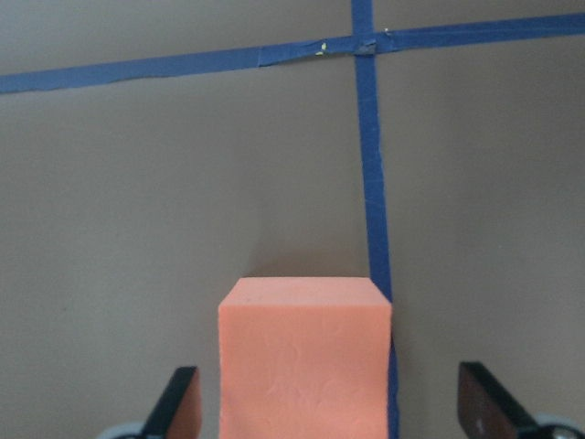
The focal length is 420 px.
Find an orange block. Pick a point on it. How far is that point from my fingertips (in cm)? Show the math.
Where the fingertips would meet: pixel (326, 373), depth ≈ 16.0 cm
Orange block: pixel (305, 340), depth ≈ 14.7 cm
Forward = object depth - fingertip depth = 14.7 - 16.0 = -1.3 cm
Right of the fingertips ≈ -0.8 cm
Down from the fingertips ≈ -1.6 cm
Distance = sqrt(forward^2 + right^2 + down^2) = sqrt((-1.3)^2 + (-0.8)^2 + (-1.6)^2) = 2.2 cm
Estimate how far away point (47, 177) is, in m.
0.208
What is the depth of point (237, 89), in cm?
20.2
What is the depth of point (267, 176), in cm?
20.4
